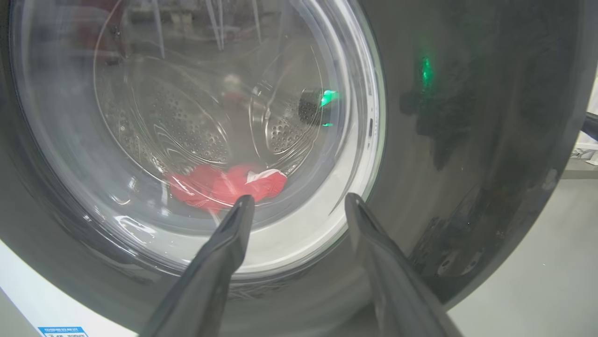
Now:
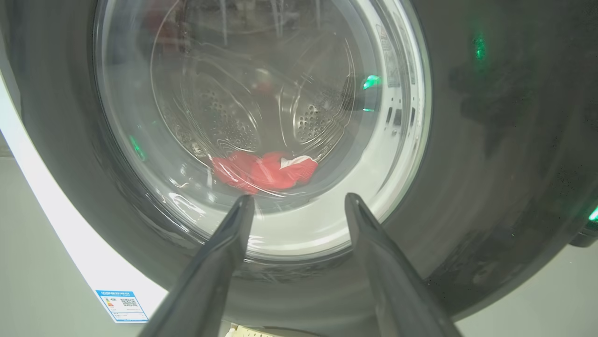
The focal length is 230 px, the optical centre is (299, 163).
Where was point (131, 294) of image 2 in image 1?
[80, 329]
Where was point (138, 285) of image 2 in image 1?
[86, 321]
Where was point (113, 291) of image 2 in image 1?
[58, 328]
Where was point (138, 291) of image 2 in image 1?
[87, 327]
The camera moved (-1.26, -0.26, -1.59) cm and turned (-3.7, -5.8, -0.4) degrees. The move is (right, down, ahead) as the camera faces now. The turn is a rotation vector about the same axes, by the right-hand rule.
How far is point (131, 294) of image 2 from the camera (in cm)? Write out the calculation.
Match in image 1: (80, 329)
Lens distortion: too large to triangulate
Depth: about 39.2 cm
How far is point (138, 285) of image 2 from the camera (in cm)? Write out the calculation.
Match in image 1: (86, 321)
Lens distortion: too large to triangulate
Depth: about 38.0 cm
